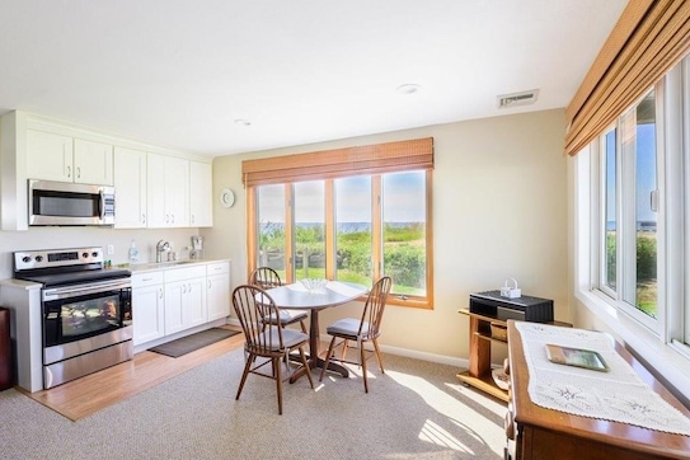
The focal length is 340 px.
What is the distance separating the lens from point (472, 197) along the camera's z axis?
130 inches

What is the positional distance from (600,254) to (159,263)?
455 cm

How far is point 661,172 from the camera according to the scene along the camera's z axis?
1.51 metres

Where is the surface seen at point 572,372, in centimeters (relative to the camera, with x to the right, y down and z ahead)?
(90, 57, 139)

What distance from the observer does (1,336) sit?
110 inches

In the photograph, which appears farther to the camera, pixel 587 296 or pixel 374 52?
pixel 587 296

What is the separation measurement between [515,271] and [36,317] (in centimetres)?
414

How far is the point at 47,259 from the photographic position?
3.27 m

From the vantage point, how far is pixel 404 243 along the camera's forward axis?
367 cm

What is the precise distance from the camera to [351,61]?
2.03 meters

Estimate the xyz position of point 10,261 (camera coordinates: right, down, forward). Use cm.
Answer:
(-309, 29, 306)

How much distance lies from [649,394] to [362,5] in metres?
1.88

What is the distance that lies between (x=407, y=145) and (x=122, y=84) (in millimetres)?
2486

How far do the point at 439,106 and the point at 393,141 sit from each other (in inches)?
30.6

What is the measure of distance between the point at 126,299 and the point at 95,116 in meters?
1.78

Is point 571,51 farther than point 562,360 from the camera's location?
Yes

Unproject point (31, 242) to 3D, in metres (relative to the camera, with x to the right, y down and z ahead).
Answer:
(-3.07, 0.12, 3.24)

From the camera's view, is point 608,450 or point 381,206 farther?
point 381,206

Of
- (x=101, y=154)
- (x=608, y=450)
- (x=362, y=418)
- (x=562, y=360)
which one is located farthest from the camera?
(x=101, y=154)

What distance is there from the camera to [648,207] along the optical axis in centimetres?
176

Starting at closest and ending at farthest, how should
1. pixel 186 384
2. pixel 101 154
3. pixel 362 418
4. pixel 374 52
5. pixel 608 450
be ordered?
pixel 608 450 → pixel 374 52 → pixel 362 418 → pixel 186 384 → pixel 101 154

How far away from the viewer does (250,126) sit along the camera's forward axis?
130 inches

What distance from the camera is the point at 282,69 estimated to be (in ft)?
6.95
